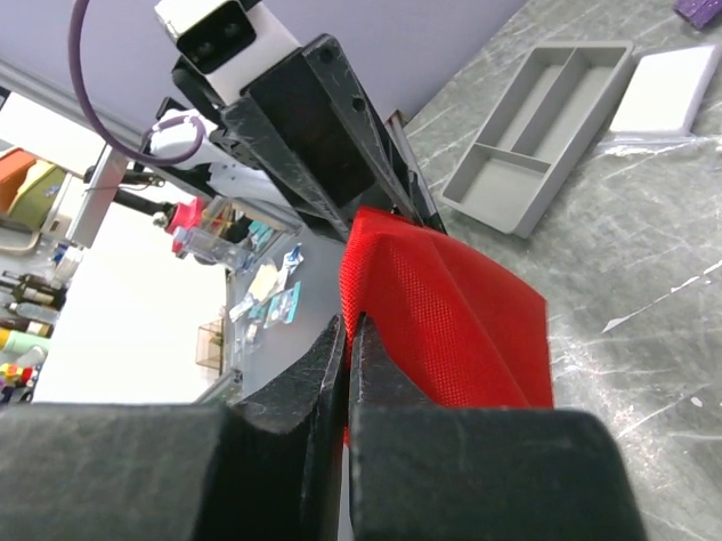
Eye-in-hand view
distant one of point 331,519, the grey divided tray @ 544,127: grey divided tray @ 544,127
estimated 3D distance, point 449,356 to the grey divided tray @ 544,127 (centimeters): 47.2
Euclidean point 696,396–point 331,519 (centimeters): 36.8
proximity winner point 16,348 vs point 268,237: point 268,237
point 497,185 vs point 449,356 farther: point 497,185
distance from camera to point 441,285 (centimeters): 16.2
